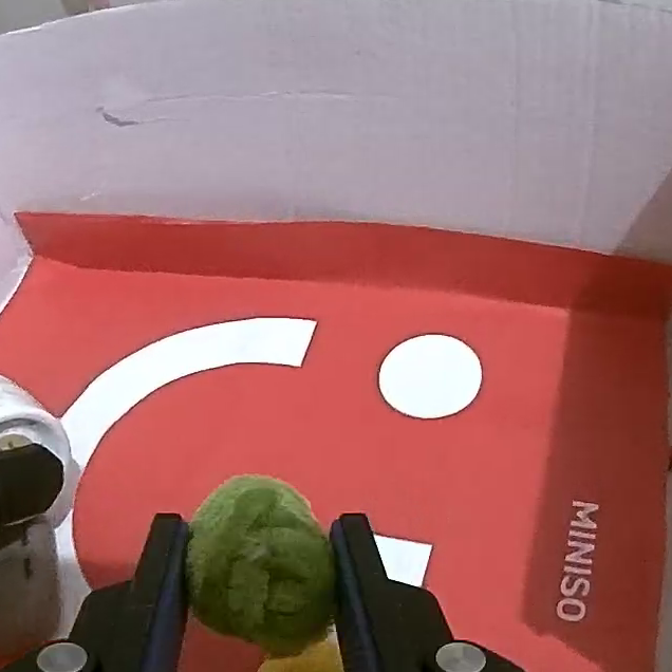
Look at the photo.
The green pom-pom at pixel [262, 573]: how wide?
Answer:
~0.024 m
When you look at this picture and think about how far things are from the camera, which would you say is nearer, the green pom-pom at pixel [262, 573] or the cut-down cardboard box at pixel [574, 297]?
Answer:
the green pom-pom
